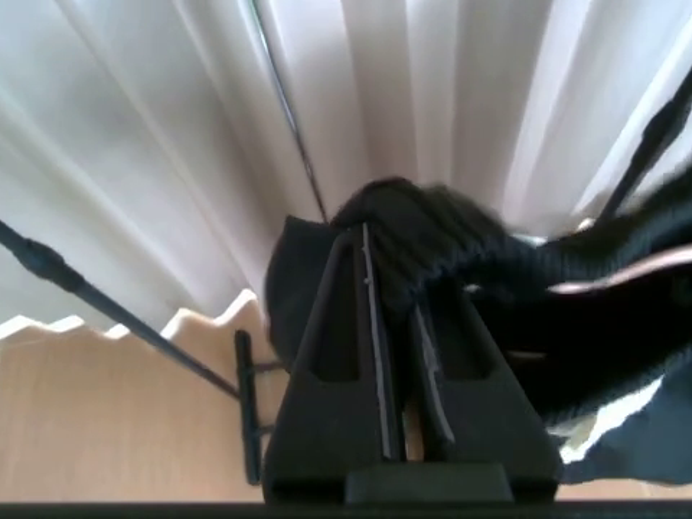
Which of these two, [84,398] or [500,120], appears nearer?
[500,120]

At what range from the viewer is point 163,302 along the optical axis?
1.282m

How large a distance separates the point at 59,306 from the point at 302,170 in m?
0.898

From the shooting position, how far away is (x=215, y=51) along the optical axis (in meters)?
0.669

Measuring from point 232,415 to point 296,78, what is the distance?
3.126 ft

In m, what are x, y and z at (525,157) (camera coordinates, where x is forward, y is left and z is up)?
(1.070, -0.410, 0.233)

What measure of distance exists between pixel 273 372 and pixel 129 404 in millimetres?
444

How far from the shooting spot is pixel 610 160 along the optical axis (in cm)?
113.3

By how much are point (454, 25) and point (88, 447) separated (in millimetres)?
1409

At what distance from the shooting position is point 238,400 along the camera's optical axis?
4.295 ft

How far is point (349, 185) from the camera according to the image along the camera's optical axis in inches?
39.90

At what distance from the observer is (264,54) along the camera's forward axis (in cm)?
68.3

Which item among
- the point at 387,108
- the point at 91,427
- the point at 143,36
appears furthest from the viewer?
the point at 91,427

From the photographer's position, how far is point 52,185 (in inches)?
32.97

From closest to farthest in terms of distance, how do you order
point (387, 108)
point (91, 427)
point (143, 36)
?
point (143, 36) < point (387, 108) < point (91, 427)

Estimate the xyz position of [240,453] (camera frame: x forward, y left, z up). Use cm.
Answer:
(125.8, 28.3, -51.9)

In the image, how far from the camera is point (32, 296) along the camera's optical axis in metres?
1.270

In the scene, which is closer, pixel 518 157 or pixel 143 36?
pixel 143 36

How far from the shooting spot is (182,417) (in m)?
1.336

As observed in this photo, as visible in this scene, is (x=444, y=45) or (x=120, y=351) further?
(x=120, y=351)

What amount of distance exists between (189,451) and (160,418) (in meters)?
0.139

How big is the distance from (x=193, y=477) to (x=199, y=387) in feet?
0.805

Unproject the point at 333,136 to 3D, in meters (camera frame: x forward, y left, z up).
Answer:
(0.874, 0.023, 0.230)
